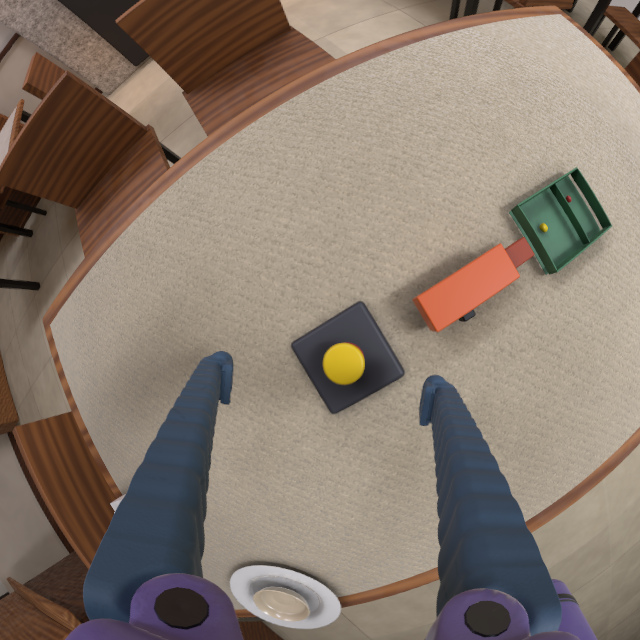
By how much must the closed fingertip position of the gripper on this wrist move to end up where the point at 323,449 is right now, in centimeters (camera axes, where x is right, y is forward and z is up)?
(-0.2, 12.1, -12.4)

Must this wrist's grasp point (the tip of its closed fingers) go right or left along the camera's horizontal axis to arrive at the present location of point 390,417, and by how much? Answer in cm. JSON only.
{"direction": "right", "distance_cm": 9.2}

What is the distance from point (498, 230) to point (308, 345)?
0.322 m

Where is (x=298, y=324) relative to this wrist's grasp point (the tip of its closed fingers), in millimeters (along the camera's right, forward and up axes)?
(-38, 127, 62)

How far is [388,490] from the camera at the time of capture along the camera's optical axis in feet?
1.305

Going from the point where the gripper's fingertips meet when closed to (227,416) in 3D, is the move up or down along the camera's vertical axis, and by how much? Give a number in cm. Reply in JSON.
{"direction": "down", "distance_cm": 8.6}

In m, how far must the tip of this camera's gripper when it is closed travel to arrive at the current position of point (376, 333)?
0.127

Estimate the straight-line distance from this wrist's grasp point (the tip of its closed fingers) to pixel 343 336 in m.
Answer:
0.116

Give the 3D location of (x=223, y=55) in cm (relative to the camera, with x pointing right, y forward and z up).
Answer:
(-33.4, 70.9, 91.4)

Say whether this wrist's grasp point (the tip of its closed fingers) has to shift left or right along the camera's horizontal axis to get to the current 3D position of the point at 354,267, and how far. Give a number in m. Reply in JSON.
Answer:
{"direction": "right", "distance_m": 0.040}

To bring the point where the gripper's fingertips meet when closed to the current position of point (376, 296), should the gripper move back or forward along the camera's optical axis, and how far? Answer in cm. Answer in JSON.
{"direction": "forward", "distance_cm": 10.6}

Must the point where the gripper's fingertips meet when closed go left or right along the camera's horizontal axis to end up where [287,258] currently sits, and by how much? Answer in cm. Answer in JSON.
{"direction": "left", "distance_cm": 5.4}

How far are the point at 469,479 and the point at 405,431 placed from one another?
0.326 m

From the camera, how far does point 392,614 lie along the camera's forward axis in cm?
110.2

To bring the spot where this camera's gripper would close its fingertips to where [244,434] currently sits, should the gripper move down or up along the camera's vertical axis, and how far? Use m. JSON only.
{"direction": "down", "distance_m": 0.113}

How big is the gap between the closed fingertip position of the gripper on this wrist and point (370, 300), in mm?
156

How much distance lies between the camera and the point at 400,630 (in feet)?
3.572

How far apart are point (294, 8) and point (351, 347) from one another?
88.74 inches

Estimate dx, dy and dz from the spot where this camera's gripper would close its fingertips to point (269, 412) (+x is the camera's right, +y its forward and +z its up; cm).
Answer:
(-8.4, 13.7, -7.1)

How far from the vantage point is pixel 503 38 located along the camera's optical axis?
1.112 ft
